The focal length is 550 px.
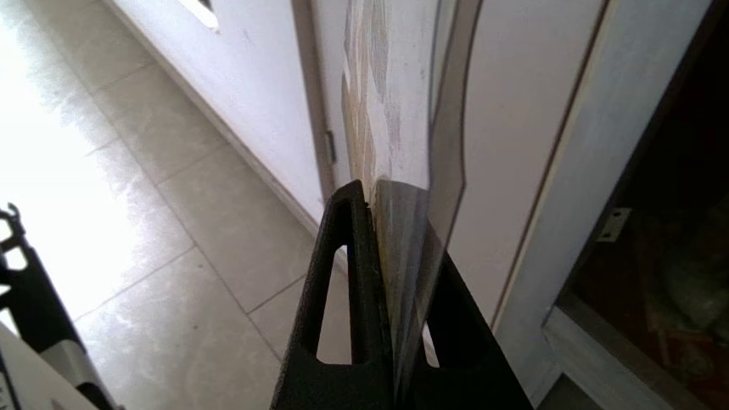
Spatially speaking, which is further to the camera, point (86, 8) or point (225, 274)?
point (86, 8)

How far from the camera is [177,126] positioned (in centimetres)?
194.2

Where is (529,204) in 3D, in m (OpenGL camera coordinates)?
(0.224, 0.001, -0.765)

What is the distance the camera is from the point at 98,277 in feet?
5.220

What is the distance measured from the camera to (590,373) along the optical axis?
0.453 meters

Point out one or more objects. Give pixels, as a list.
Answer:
- card (387,81)

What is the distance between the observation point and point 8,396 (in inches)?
9.62

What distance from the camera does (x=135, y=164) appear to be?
184.6 cm

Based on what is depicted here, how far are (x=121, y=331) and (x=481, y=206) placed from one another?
1.116m

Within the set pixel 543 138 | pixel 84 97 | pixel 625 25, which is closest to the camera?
pixel 625 25

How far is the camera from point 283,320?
4.790 ft

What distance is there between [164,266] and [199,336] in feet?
0.876

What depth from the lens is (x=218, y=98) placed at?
1.741 meters

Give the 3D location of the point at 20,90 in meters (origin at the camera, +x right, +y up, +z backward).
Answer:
(-1.384, 0.462, -2.127)

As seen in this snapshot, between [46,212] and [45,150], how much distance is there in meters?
0.295

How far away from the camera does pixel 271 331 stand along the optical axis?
145.2cm

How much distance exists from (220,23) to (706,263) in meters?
1.193

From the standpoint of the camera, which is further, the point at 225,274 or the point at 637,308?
the point at 225,274
